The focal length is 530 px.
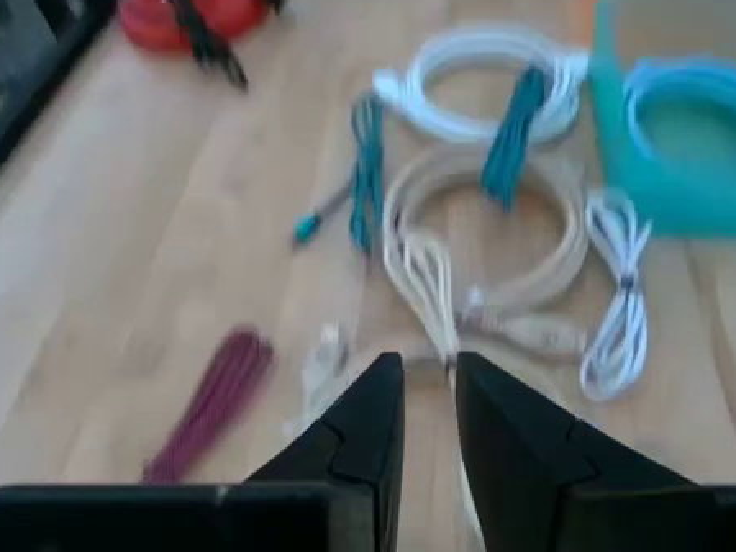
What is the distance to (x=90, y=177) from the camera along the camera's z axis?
399 mm

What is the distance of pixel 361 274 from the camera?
0.321m

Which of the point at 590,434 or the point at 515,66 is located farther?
the point at 515,66

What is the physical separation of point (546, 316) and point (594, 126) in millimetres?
168

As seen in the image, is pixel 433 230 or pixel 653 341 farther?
pixel 433 230

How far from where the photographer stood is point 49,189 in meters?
0.396

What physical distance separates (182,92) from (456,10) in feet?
0.840

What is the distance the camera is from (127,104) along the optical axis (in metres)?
0.449

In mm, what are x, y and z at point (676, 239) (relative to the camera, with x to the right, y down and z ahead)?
(183, -21, 311)

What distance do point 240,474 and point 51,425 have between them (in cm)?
11.1

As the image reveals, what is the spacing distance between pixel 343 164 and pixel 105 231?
0.556 ft

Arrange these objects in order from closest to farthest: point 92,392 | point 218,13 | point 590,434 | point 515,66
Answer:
1. point 590,434
2. point 92,392
3. point 515,66
4. point 218,13

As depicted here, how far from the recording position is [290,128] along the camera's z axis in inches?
16.11

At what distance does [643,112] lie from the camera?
1.242 feet

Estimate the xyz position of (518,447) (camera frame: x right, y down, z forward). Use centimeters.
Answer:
(2.0, 2.3, 7.0)

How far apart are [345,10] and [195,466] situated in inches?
16.79

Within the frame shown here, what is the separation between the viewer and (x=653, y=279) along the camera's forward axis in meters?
0.297

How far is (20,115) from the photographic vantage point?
1.427 feet

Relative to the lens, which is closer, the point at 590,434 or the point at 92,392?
the point at 590,434

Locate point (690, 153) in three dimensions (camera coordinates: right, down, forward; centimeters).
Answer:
(21.7, -8.3, 35.2)

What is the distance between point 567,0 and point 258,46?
0.284 m

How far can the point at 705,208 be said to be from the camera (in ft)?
0.935

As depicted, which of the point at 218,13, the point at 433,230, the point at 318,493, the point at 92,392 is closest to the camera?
the point at 318,493
